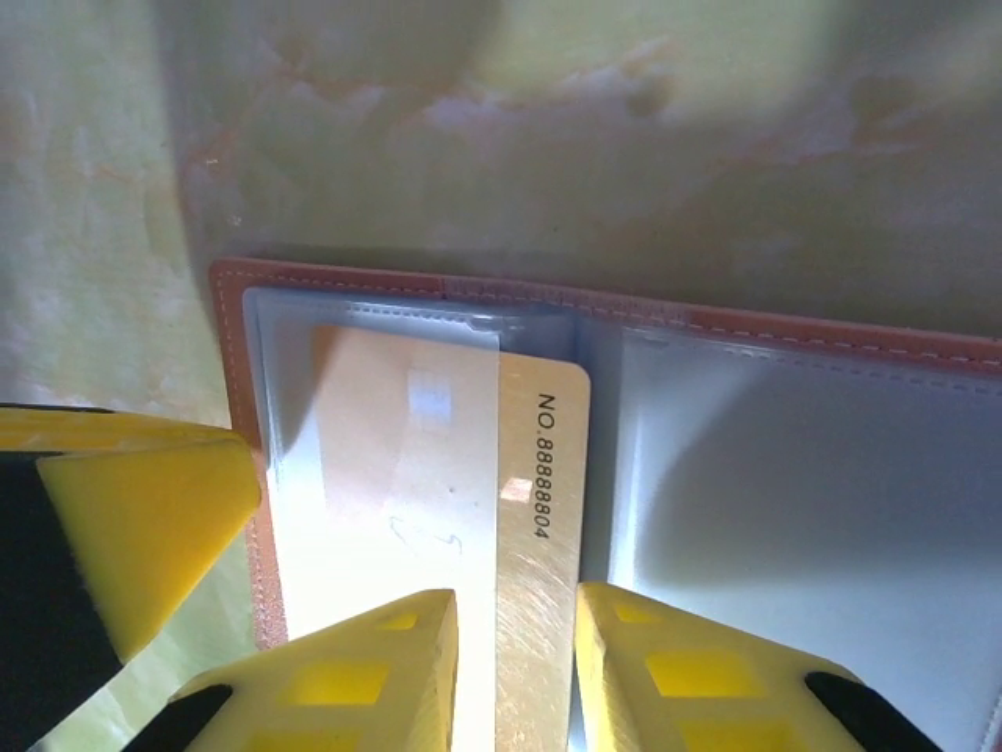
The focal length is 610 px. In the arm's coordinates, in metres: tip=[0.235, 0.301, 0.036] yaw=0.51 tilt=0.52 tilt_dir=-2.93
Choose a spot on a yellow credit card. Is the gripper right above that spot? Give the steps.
Yellow credit card: at (540, 472)
Going straight down, the gripper lands at: (550, 573)
Gap right in the picture ≈ -0.002 m
Gap up in the picture ≈ 0.019 m
Picture right, in the arm's axes = (cos(yaw), sin(yaw)) = (cos(0.51), sin(0.51)) = (0.873, 0.488)
Picture up, in the arm's axes = (-sin(yaw), cos(yaw)) = (-0.488, 0.873)
Move = gap right × picture right + gap up × picture up = -0.002 × (0.873, 0.488) + 0.019 × (-0.488, 0.873) = (-0.011, 0.016) m
Goal = tip + move = (0.235, 0.301) + (-0.011, 0.016) = (0.224, 0.317) m
Length of the move = √((-0.011)² + 0.016²) = 0.019 m
Lined up (within 0.02 m)? 0.019 < 0.02, so yes
